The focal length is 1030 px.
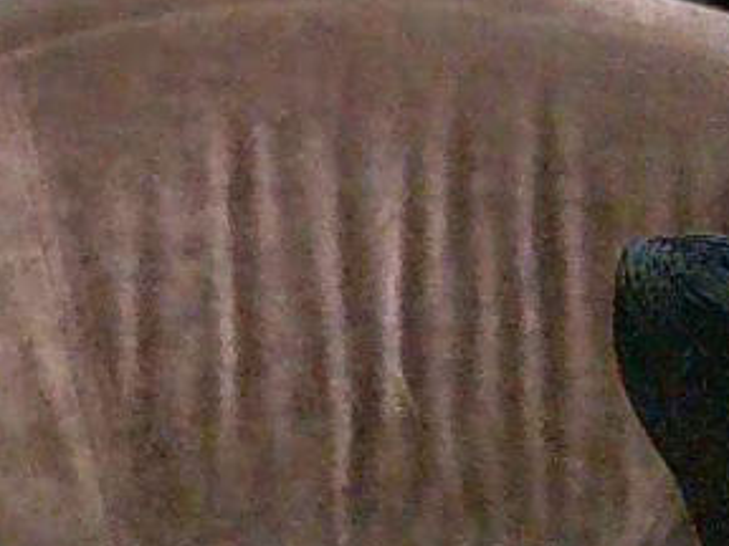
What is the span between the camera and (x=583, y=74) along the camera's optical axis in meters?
0.599

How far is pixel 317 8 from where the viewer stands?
0.596 meters

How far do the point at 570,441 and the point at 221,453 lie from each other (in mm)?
198

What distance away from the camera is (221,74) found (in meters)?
0.574

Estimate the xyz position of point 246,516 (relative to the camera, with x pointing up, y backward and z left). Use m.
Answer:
(-0.143, -0.610, 0.071)

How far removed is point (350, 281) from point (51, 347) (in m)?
0.171

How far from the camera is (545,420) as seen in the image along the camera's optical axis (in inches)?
24.02

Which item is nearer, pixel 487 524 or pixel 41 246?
pixel 41 246

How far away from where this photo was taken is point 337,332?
1.943 feet

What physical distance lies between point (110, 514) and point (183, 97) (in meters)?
0.244

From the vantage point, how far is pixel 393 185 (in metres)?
0.590

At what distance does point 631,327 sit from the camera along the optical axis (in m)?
0.107

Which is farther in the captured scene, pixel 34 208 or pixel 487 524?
pixel 487 524

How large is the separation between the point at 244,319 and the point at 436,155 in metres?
0.144

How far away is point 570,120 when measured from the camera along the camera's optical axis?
0.596 m

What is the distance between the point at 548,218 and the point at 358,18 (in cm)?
15.7

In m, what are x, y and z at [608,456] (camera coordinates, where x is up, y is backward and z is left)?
(-0.101, -0.613, -0.133)

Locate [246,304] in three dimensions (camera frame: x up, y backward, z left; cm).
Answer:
(-1.8, -57.9, 6.8)

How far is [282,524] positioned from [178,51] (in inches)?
11.17

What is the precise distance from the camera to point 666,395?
0.101m
